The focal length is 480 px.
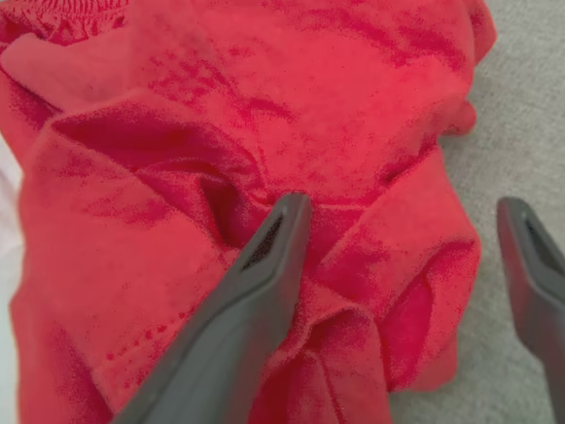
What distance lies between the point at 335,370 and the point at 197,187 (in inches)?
2.02

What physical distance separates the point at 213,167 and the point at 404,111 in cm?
4.6

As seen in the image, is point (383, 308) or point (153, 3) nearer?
point (383, 308)

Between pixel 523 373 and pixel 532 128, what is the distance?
0.077 meters

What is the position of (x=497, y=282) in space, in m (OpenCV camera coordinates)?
(0.055, 0.019, 0.118)

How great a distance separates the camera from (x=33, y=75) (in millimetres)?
200

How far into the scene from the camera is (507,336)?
0.111m

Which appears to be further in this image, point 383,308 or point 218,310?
point 383,308

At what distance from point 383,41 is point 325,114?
0.027 m

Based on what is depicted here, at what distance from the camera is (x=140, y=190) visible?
0.117m

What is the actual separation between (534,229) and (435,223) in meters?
0.022

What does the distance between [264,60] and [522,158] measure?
8.1 centimetres

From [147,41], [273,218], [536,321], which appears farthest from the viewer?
[147,41]

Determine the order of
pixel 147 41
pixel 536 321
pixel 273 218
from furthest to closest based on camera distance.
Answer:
1. pixel 147 41
2. pixel 273 218
3. pixel 536 321

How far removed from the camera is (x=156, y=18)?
0.122 metres

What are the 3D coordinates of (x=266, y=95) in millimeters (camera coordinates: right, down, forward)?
(-3, -27, 113)

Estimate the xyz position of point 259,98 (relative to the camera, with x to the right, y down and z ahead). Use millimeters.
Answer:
(-5, -26, 113)

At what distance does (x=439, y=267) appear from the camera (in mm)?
104

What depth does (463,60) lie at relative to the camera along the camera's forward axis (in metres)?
0.116

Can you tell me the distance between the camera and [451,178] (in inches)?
5.45

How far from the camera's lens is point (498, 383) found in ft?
0.350

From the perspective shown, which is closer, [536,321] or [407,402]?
[536,321]

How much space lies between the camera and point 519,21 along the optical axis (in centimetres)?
16.8
